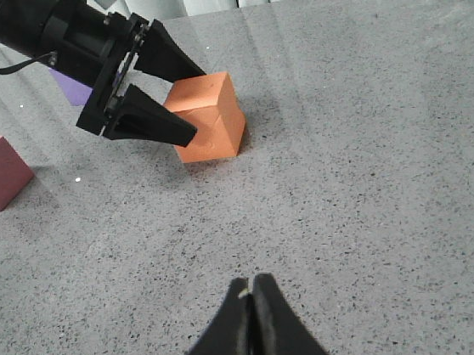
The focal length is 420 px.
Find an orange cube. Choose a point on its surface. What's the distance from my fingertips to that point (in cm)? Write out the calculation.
Where the fingertips would meet: at (261, 308), depth ≈ 11.7 cm
Orange cube: at (203, 99), depth ≈ 38.5 cm
Ahead = object depth - fingertip depth = 38.5 - 11.7 = 26.8 cm
Right of the fingertips ≈ -4.6 cm
Down from the fingertips ≈ -11.9 cm
Straight-line distance = sqrt(ahead^2 + right^2 + down^2) = sqrt(26.8^2 + (-4.6)^2 + (-11.9)^2) = 29.7 cm
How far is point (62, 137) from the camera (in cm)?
54.8
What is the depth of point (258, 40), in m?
0.598
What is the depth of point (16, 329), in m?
0.330
